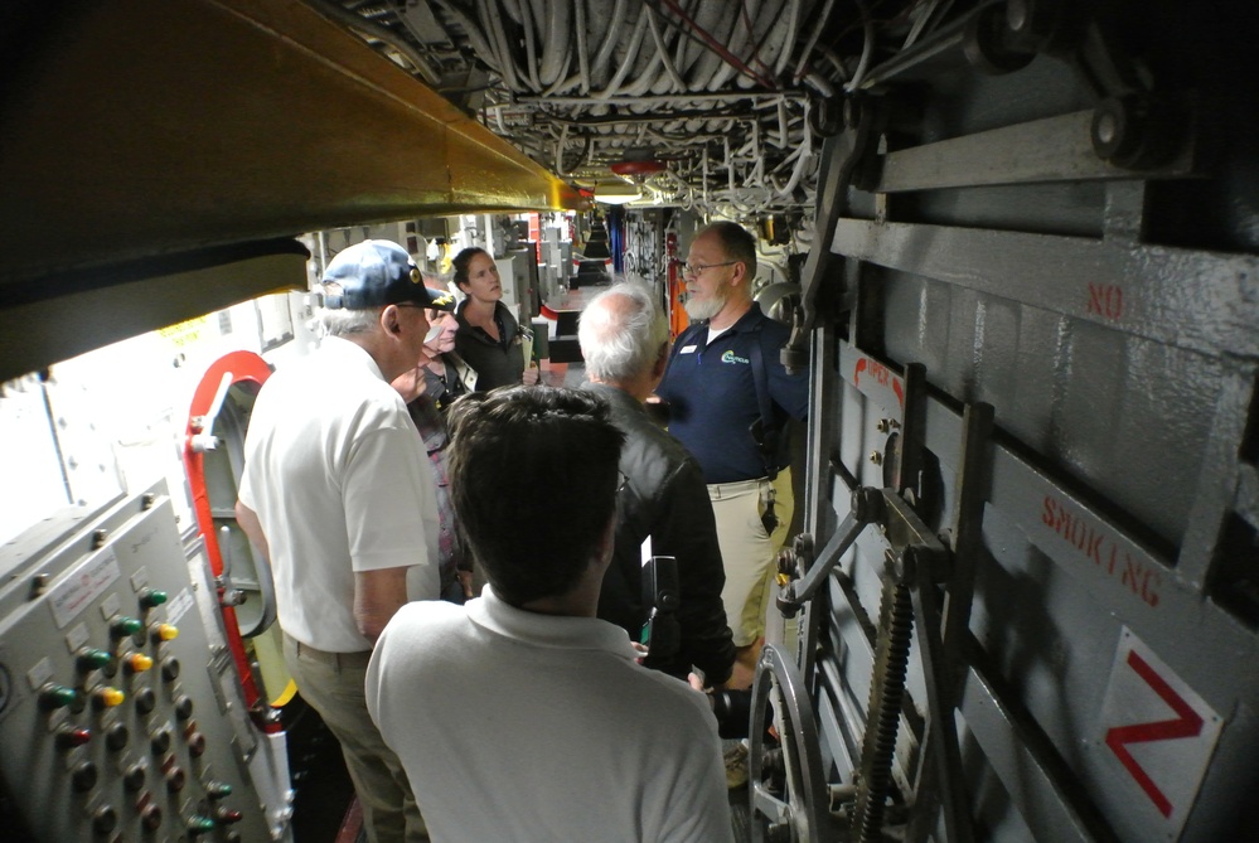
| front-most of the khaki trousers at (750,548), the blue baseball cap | The blue baseball cap |
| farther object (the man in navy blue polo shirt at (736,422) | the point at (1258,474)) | The man in navy blue polo shirt at (736,422) |
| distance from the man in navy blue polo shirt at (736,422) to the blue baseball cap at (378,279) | 1.15m |
